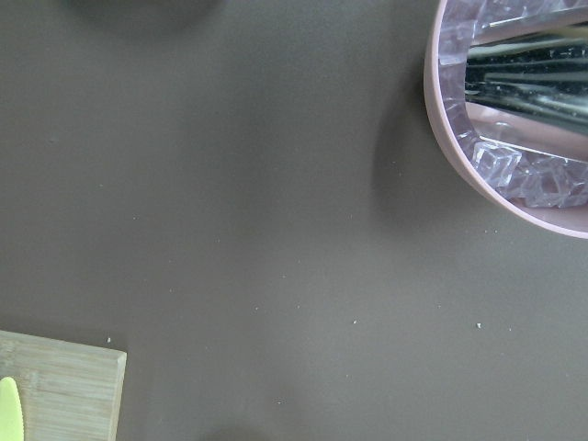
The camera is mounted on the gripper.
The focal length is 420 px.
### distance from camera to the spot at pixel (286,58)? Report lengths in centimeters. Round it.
32 centimeters

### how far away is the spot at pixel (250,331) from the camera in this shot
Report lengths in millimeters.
337 millimeters

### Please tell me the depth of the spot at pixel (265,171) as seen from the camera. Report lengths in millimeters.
329 millimeters

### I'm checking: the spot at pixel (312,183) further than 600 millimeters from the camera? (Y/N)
N

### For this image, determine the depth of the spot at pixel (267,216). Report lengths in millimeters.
331 millimeters

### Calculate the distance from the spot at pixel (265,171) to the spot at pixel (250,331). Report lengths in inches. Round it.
5 inches

